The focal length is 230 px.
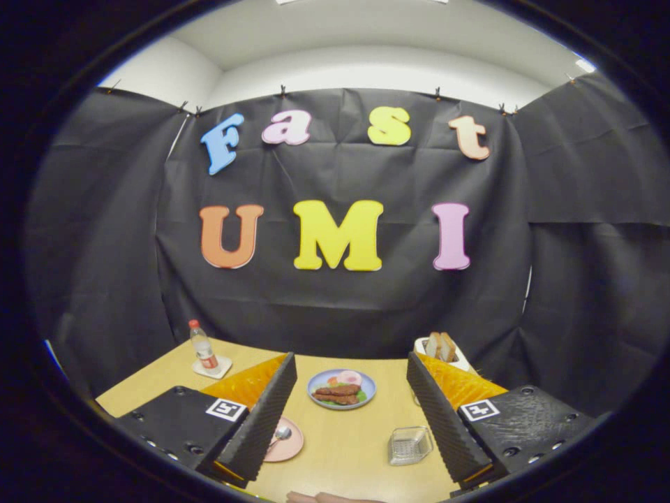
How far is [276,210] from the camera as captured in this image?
2.881 ft

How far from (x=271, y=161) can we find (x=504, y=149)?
1082 mm

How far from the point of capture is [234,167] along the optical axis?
34.71 inches

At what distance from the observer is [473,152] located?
0.768 metres

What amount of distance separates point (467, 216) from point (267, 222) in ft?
2.679

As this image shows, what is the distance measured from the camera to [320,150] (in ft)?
2.787

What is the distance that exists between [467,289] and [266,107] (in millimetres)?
1360

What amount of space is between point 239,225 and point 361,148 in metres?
0.624

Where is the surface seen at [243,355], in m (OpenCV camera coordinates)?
(-0.359, 0.451, 0.722)

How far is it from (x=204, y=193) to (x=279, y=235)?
46.2cm

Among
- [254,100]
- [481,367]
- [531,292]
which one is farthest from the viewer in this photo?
[254,100]

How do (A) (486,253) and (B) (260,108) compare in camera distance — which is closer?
(A) (486,253)

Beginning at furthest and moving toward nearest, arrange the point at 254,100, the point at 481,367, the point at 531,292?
1. the point at 254,100
2. the point at 481,367
3. the point at 531,292

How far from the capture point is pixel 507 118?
68.6 cm

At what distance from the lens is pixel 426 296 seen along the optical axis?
2.719 ft

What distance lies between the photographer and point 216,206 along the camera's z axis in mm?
894

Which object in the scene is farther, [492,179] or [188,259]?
[188,259]

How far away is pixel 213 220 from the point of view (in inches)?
35.25

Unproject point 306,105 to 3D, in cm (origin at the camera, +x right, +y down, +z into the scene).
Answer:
(-15.5, -79.1, 84.4)

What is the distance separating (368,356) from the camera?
862 millimetres

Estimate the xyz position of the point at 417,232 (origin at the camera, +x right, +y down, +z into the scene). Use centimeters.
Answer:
(31.7, -8.4, 83.2)

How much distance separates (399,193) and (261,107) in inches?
33.84
